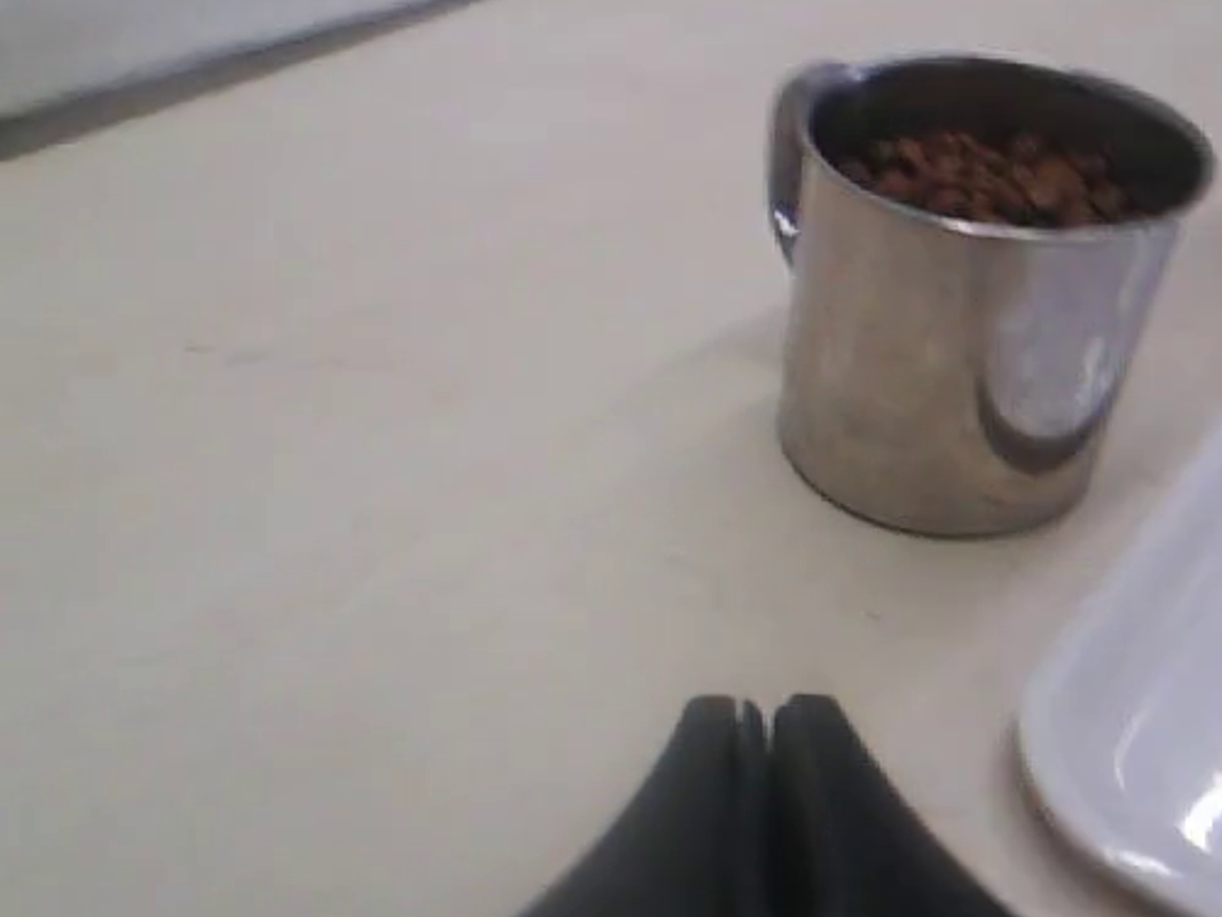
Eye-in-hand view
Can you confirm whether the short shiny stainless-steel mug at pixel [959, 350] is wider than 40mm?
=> Yes.
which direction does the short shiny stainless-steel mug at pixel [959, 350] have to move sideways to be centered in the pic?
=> left
